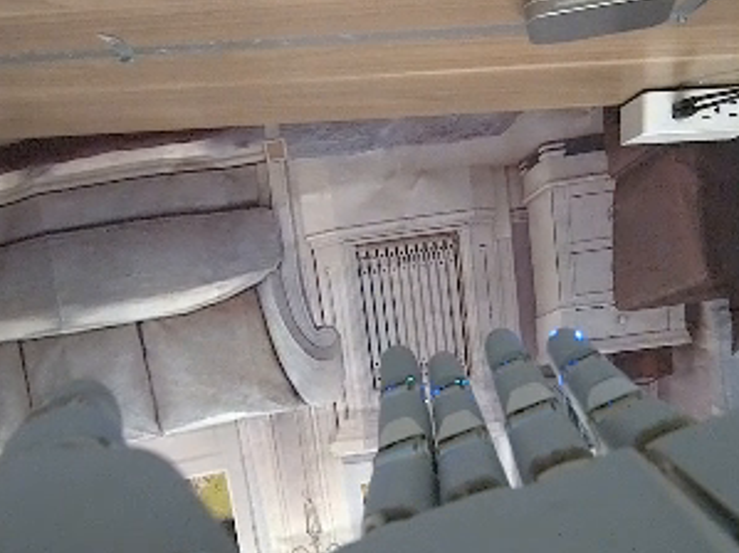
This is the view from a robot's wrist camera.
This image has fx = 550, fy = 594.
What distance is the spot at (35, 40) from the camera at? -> 439 mm
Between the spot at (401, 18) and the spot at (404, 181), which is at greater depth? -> the spot at (404, 181)
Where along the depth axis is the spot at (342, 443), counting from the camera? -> 755 mm
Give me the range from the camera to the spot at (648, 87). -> 694 mm
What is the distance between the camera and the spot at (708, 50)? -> 564 mm
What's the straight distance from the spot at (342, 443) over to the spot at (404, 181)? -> 340 mm
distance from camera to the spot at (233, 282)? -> 750 mm
